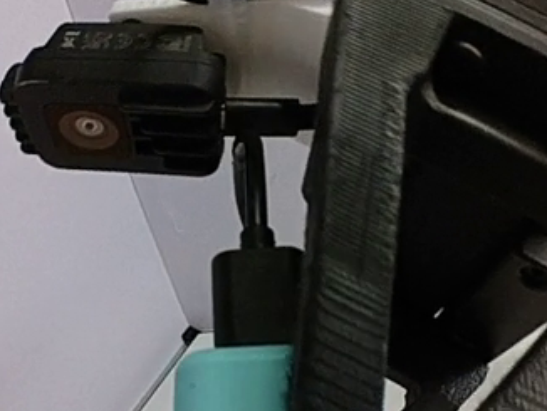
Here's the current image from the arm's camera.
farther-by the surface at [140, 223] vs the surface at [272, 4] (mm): 731
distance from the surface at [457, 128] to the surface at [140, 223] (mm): 814
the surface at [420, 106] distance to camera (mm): 74
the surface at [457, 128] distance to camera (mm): 75
